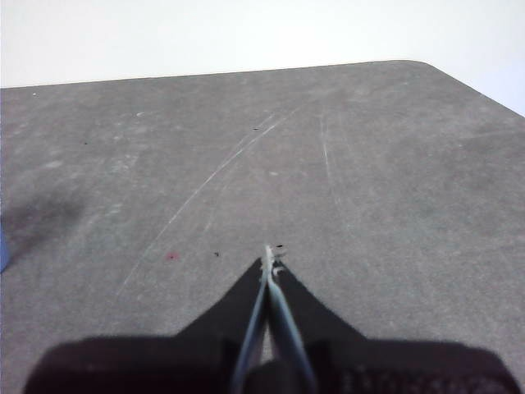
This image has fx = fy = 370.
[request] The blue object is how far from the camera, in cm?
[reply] 30.0 centimeters
